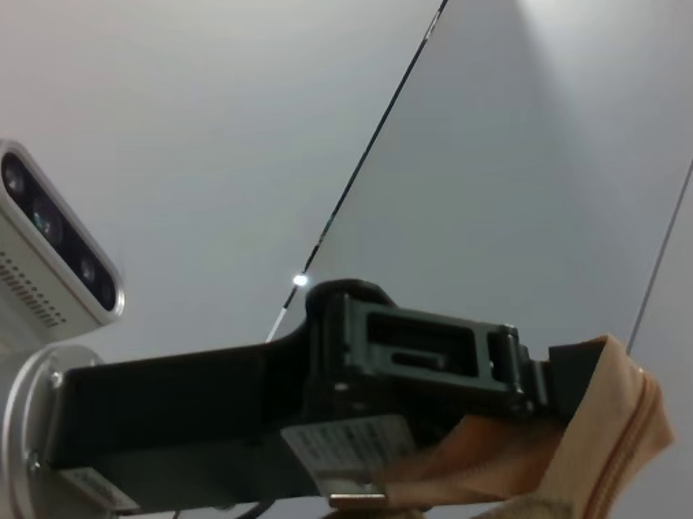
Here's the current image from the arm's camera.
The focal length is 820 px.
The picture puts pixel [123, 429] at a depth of 8.4 inches.
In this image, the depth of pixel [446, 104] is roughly 36.1 inches.
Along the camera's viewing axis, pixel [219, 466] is 8.3 inches out.
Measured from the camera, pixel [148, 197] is 31.4 inches away.
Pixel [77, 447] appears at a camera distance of 8.5 inches.
